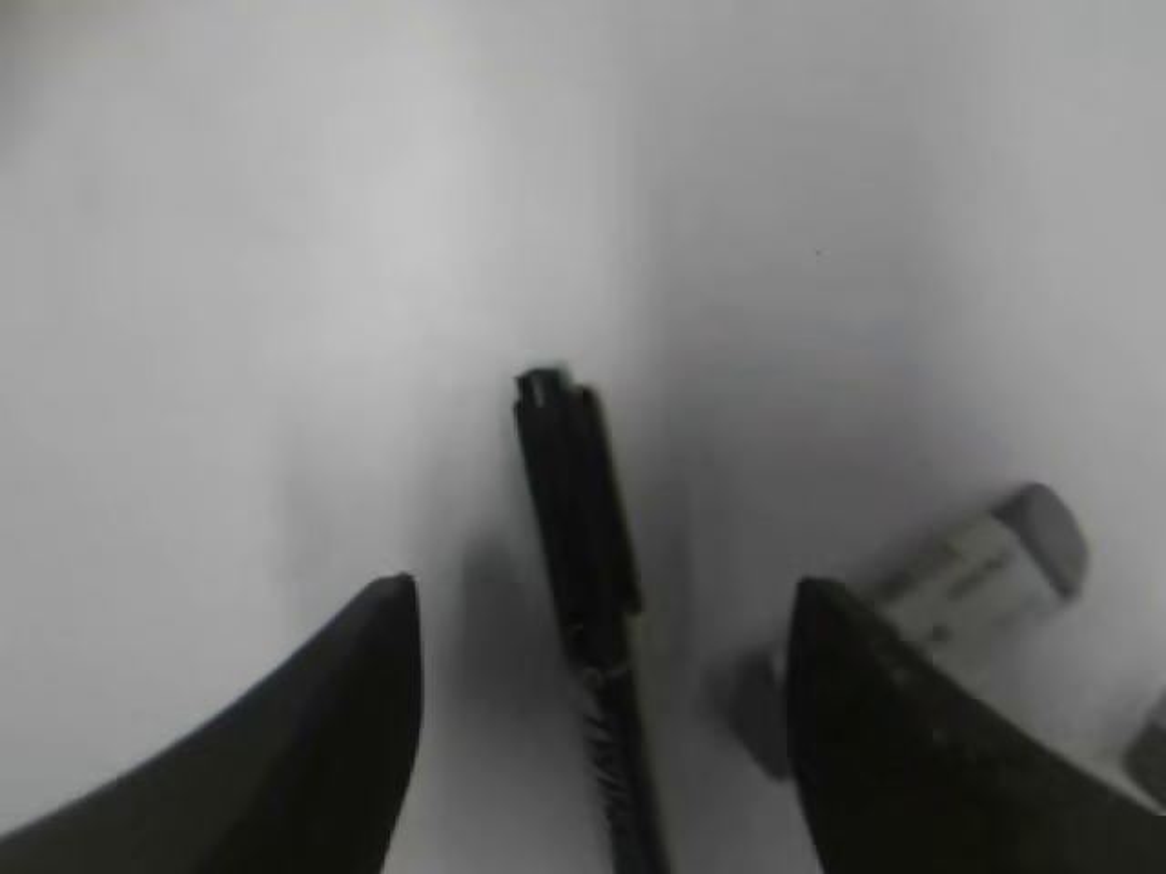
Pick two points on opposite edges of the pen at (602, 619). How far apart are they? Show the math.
True size ≈ 1.4 cm
Opposite edges: (560, 629), (638, 612)
Size in the image = √((638 − 560)² + (629 − 612)²) = 80 px
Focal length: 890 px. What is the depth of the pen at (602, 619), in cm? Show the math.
Depth = focal length × true size ÷ size in the image = 890 × 1.4 ÷ 80 = 15.6 cm
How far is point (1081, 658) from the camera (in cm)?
15.7
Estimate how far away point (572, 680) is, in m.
0.155
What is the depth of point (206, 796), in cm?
7.0
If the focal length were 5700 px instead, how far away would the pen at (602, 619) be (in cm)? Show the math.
Depth = focal length × true size ÷ size in the image = 5700 × 1.4 ÷ 80 = 99.7 cm
